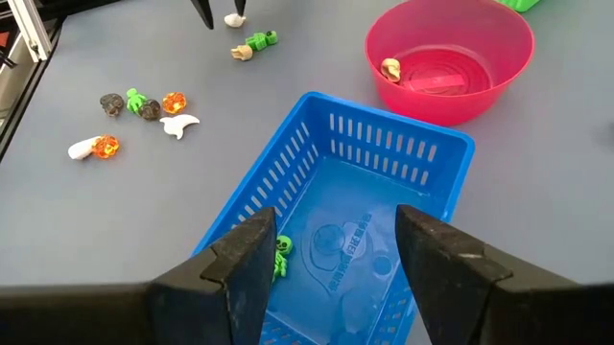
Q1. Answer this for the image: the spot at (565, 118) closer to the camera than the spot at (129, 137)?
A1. yep

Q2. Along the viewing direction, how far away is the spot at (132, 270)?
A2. 9.2 inches

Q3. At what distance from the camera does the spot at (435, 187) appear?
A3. 8.3 inches

